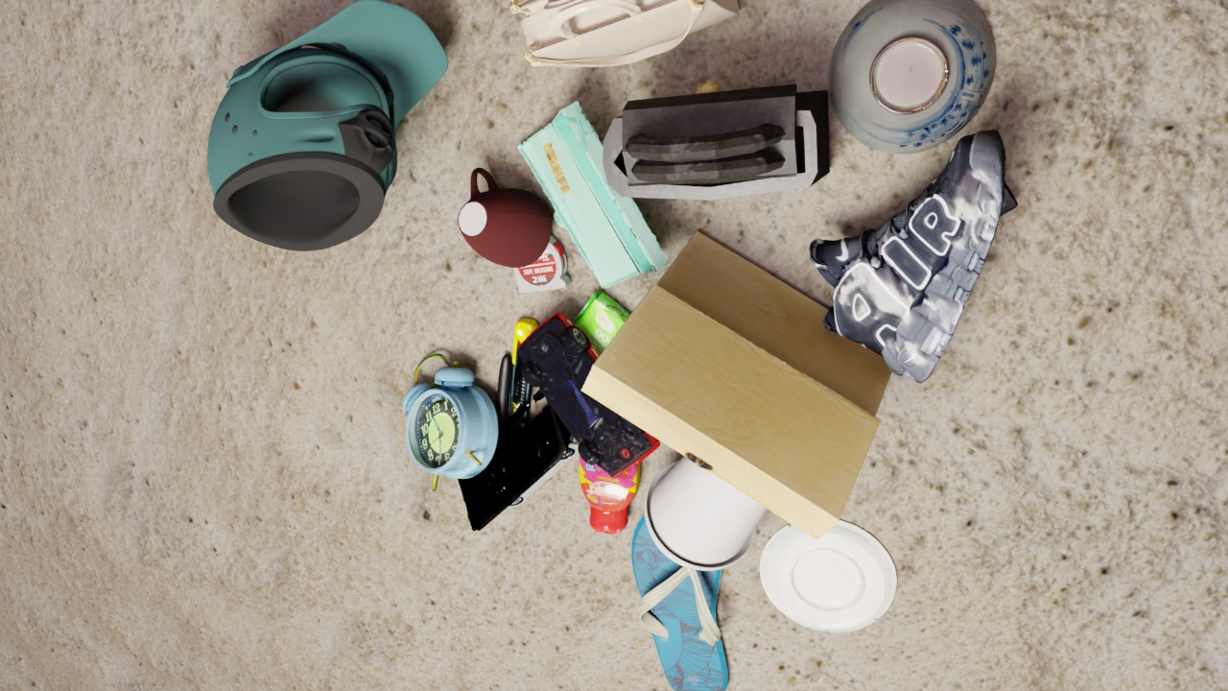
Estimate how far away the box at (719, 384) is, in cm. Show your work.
Edge pixels: (635, 308), (868, 452)
Actual size across the line of sight ≈ 26.3 cm
Size in the image = √((868 − 635)² + (452 − 308)²) = 274 px
Focal length ≈ 880 px
Distance = focal length × actual size / size in the image = 880 × 26.3 / 274 = 84.5 cm
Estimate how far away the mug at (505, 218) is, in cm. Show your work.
Edge pixels: (464, 204), (548, 244)
Actual size across the line of sight ≈ 10.0 cm
Size in the image = √((548 − 464)² + (244 − 204)²) = 93 px
Distance = focal length × actual size / size in the image = 880 × 10.0 / 93 = 94.6 cm
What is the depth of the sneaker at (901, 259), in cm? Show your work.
Edge pixels: (998, 132), (885, 363)
Actual size across the line of sight ≈ 23.9 cm
Size in the image = √((998 − 885)² + (363 − 132)²) = 257 px
Distance = focal length × actual size / size in the image = 880 × 23.9 / 257 = 81.8 cm
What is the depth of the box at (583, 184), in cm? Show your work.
Edge pixels: (547, 123), (634, 277)
Actual size across the line of sight ≈ 18.5 cm
Size in the image = √((634 − 547)² + (277 − 123)²) = 177 px
Distance = focal length × actual size / size in the image = 880 × 18.5 / 177 = 92.0 cm
